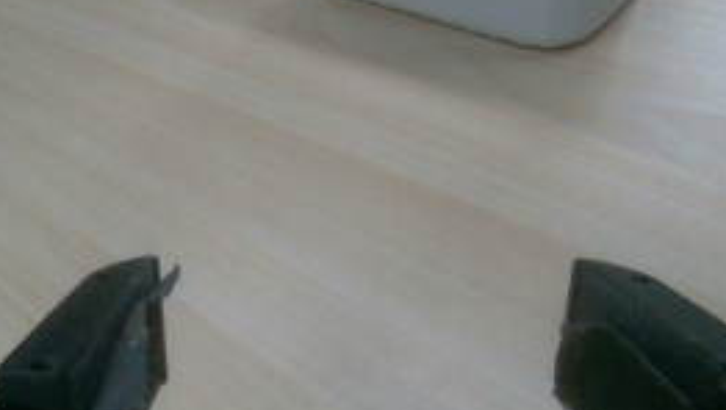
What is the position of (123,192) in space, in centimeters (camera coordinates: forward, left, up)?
(23.1, 9.5, 0.5)

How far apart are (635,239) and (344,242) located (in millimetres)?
85

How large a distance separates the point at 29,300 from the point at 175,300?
5.9 cm

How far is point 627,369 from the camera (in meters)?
0.081

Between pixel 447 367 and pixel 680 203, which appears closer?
pixel 447 367

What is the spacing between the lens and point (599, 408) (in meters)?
0.088

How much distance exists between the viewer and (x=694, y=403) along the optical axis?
0.071 m

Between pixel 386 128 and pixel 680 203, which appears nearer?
pixel 680 203

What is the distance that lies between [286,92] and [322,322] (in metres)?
0.111

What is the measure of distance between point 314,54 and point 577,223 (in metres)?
0.136

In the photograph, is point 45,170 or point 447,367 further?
point 45,170

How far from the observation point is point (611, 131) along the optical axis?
0.207 m

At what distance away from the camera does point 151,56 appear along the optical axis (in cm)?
28.9

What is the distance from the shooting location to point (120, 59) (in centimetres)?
29.4

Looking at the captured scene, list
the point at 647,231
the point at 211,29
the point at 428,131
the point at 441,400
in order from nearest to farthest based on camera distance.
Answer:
the point at 441,400 → the point at 647,231 → the point at 428,131 → the point at 211,29

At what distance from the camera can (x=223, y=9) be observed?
30.4 cm

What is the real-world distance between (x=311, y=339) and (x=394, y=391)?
30 millimetres

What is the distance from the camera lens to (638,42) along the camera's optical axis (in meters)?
0.232

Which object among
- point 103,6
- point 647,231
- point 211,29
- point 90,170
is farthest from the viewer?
point 103,6

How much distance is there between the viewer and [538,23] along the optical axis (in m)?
0.234

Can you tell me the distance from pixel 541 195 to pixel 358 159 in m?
0.064

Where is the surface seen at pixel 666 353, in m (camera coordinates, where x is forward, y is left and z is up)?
(0.077, -0.037, -0.018)

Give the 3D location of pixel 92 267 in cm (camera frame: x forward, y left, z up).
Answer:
(20.9, 9.8, -2.2)
